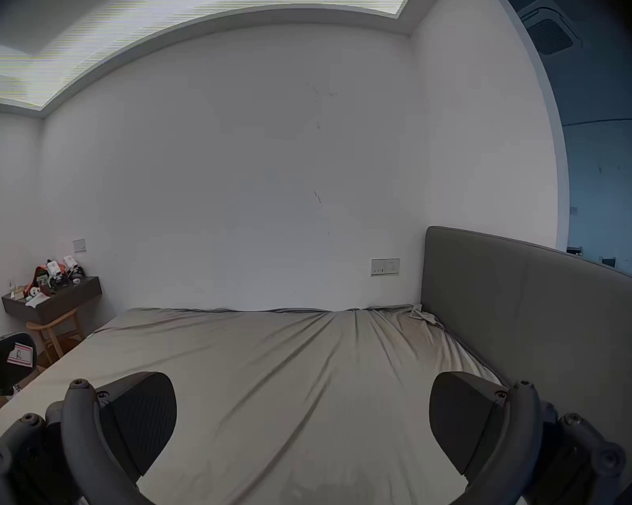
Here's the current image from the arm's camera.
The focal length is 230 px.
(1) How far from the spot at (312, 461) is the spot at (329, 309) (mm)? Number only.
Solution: 947
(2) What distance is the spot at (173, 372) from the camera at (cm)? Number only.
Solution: 68.0
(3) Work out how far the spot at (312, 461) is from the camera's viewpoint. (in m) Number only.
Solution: 0.397
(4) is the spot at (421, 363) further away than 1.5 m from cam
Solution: No
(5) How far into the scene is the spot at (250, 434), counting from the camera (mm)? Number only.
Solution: 468
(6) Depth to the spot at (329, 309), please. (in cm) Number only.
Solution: 132.5
